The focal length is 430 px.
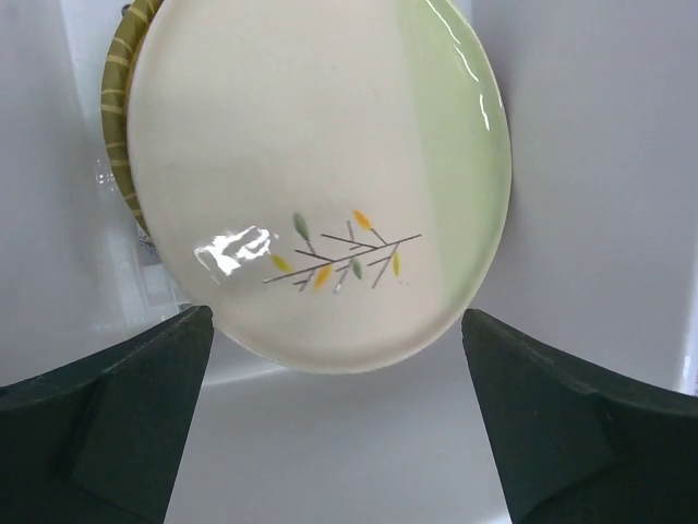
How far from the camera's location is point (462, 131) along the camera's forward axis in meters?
0.221

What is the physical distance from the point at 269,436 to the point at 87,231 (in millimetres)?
146

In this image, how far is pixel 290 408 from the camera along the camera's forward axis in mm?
246

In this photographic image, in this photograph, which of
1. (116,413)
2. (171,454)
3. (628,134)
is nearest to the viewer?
(116,413)

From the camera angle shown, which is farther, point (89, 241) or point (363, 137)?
point (89, 241)

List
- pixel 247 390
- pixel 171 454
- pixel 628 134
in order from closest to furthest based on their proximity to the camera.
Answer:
pixel 171 454, pixel 628 134, pixel 247 390

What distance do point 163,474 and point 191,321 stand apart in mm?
42

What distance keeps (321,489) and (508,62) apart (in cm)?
24.9

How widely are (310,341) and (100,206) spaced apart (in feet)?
0.442

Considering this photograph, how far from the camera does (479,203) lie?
227 mm

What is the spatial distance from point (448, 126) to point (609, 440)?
180 millimetres

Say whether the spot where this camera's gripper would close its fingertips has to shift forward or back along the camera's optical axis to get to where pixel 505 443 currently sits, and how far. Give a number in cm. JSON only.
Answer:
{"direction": "back", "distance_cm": 3.7}

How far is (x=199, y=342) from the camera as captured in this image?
0.137 metres

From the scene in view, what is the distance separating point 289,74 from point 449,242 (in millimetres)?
114

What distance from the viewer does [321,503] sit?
0.182 m

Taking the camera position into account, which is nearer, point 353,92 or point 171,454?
point 171,454

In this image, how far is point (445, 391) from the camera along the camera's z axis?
10.06 inches

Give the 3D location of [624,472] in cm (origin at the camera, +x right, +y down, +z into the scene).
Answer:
(4.4, 3.2, 6.5)

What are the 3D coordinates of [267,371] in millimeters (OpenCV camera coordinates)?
(-48, 69, 281)

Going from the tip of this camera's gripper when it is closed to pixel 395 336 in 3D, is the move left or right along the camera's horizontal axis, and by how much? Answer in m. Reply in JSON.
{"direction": "right", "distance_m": 0.030}

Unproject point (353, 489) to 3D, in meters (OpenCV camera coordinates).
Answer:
(0.006, 0.099, 0.189)

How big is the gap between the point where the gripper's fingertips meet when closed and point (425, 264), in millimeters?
88

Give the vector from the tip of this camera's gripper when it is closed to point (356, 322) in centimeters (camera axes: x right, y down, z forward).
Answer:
(0.9, 1.0, 6.2)

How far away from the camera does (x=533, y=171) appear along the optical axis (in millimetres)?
243

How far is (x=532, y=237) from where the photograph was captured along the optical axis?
0.821ft

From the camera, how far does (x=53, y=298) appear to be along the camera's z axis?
0.751 feet

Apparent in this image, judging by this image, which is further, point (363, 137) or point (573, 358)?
point (363, 137)
